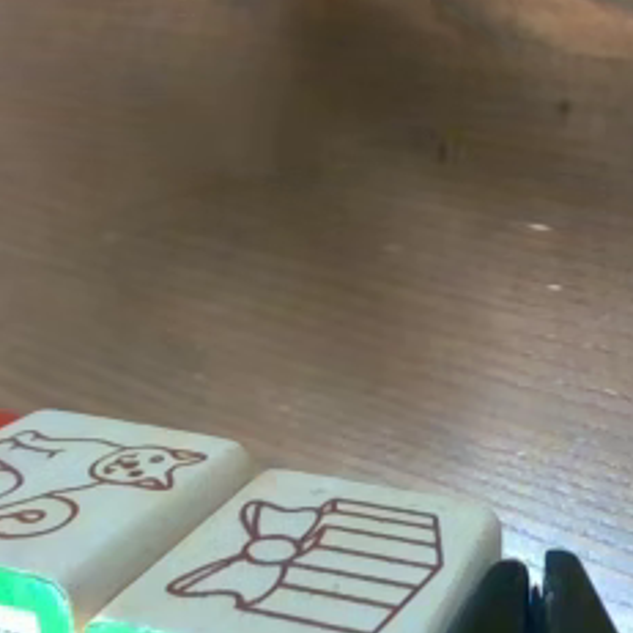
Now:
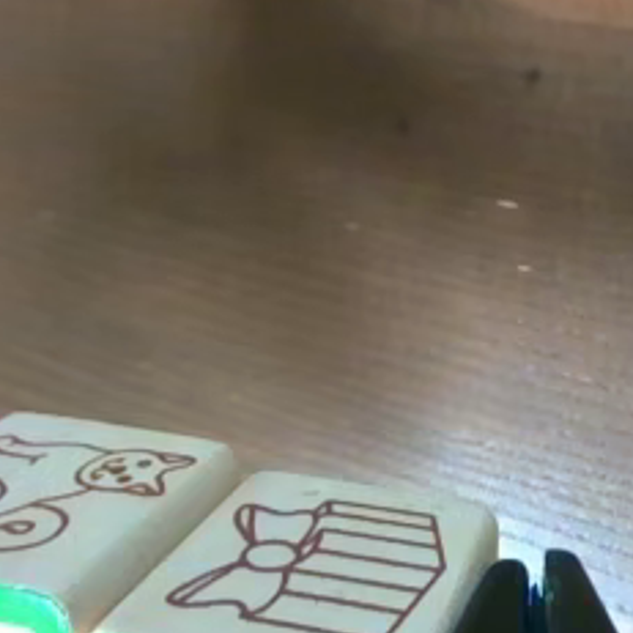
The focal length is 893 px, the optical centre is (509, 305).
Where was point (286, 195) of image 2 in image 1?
[332, 219]
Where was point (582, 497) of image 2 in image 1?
[608, 503]
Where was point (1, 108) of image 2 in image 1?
[70, 138]
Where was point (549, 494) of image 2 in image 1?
[577, 500]
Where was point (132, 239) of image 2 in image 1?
[190, 259]
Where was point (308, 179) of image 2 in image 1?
[353, 204]
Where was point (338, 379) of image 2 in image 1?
[379, 391]
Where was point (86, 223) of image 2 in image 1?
[147, 244]
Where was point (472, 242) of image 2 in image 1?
[506, 263]
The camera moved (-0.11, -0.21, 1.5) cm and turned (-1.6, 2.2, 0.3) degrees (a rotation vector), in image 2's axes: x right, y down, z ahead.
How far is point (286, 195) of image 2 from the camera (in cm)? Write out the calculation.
In image 1: (332, 219)
Lens distortion: small
Corrected for the turn = (332, 219) rotated by (1.6, -2.2, -0.3) degrees = (295, 194)
Parallax in x = 295 - 286 = 9 px, too small to triangulate
Depth ≈ 25.0 cm
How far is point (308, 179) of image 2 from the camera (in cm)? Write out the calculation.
In image 1: (353, 204)
Lens distortion: small
Corrected for the turn = (353, 204) rotated by (1.6, -2.2, -0.3) degrees = (316, 179)
Parallax in x = 316 - 308 = 8 px, too small to triangulate
Depth ≈ 24.9 cm
